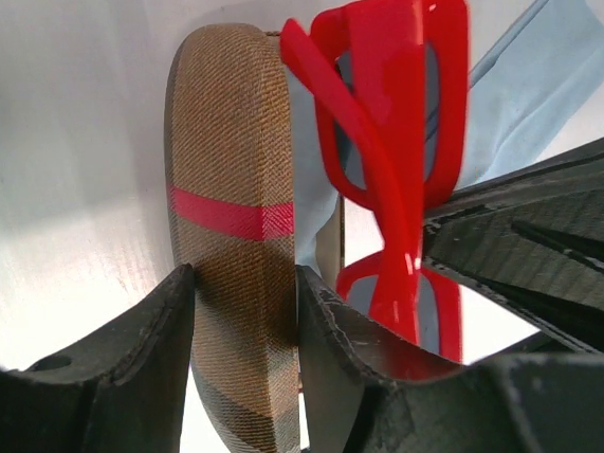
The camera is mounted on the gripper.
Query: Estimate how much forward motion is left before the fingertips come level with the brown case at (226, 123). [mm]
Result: Approx. 19 millimeters
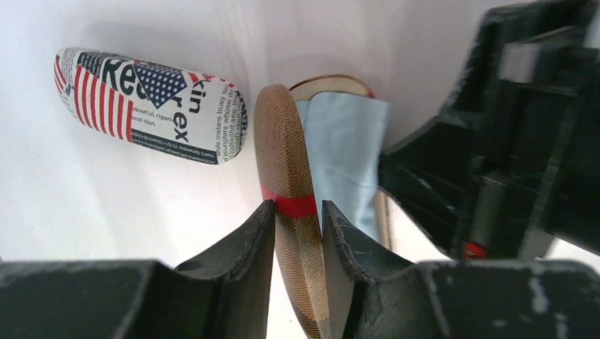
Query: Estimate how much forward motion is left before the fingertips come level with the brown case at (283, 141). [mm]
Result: Approx. 17 millimeters
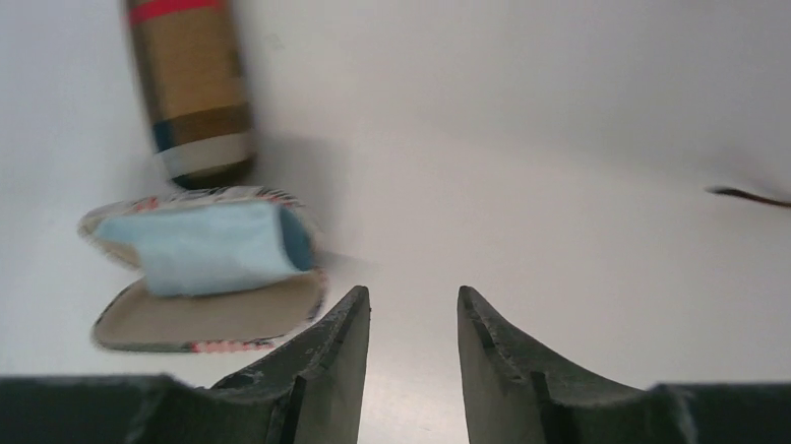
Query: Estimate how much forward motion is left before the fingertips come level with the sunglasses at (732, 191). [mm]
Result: Approx. 75 millimeters
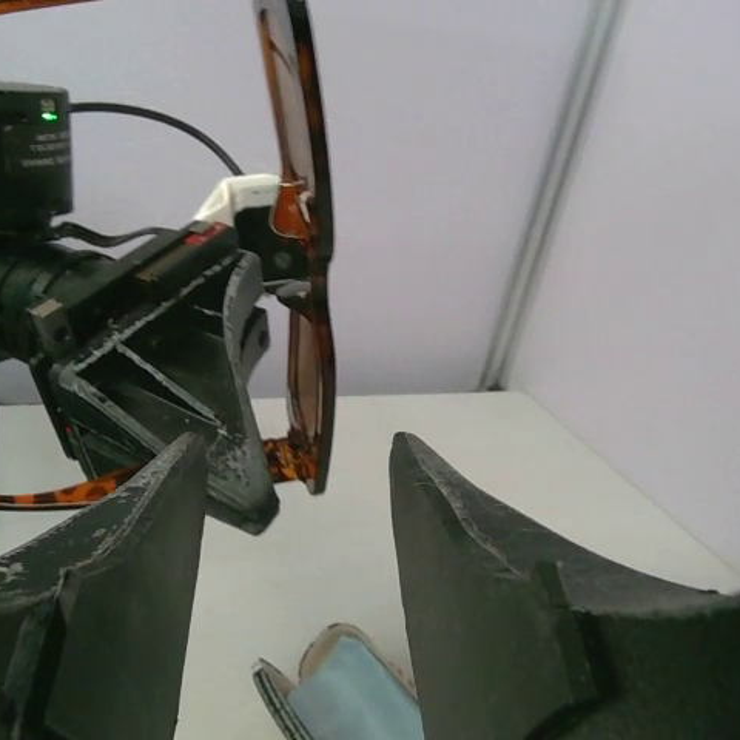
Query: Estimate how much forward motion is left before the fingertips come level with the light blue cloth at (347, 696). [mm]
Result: Approx. 27 millimeters
